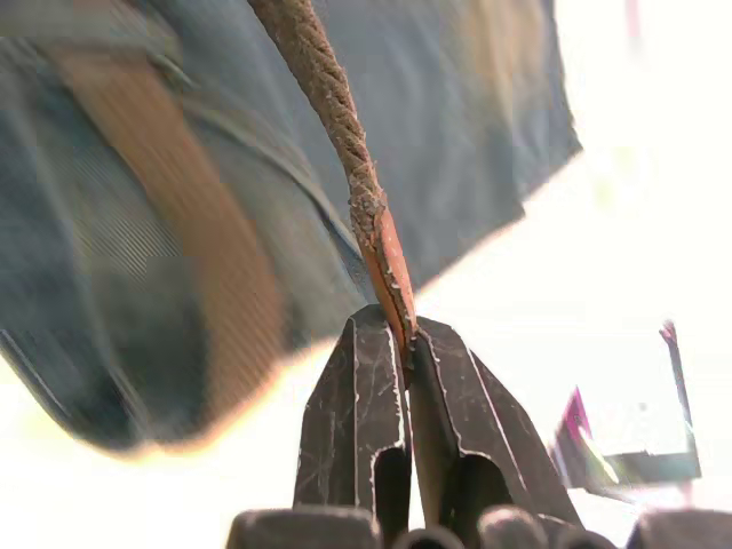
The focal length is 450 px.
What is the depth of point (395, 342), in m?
0.079
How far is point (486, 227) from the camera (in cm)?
29.5
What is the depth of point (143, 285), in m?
0.136
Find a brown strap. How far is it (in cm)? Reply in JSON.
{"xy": [120, 90], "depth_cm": 13.2}
